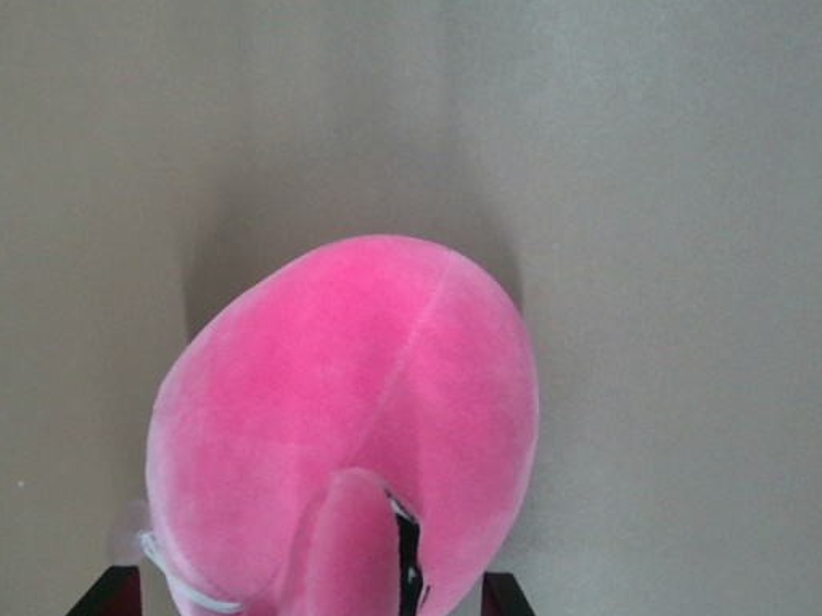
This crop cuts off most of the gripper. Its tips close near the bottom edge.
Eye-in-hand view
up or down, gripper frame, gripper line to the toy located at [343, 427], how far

Up: 1.9 inches

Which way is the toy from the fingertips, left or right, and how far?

Right: 0.3 inches

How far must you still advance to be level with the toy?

Around 0.3 inches

